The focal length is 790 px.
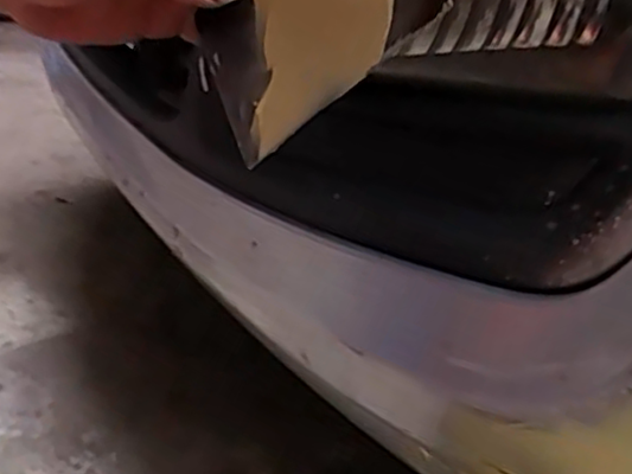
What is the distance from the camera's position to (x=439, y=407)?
0.312 meters

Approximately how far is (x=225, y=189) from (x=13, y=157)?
148.6cm

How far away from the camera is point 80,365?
100.9cm

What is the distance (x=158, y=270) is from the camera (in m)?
1.263

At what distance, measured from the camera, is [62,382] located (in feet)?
3.165

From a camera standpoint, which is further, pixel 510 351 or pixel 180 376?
pixel 180 376

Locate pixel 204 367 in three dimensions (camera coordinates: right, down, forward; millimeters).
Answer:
(-146, 168, 1030)

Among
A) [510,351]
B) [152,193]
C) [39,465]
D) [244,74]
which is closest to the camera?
[510,351]

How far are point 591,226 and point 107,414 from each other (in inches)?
30.13

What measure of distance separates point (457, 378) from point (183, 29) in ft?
0.605

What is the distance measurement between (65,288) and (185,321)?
0.721 ft

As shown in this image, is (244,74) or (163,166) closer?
(244,74)

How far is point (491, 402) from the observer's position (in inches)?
11.49

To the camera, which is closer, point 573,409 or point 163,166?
point 573,409

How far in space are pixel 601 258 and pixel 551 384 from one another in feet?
0.148

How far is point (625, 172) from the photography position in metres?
0.248

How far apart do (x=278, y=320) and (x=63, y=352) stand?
0.738 metres

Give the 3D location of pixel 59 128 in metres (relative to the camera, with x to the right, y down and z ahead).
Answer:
(-0.693, -0.293, 2.070)

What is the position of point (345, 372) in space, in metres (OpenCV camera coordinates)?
(0.012, 0.058, 0.349)

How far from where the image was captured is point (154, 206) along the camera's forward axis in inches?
18.95

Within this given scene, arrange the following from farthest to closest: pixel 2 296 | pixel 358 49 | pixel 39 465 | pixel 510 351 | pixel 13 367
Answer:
pixel 2 296, pixel 13 367, pixel 39 465, pixel 510 351, pixel 358 49

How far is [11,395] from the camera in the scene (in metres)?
0.933

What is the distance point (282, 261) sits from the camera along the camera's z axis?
0.373 meters
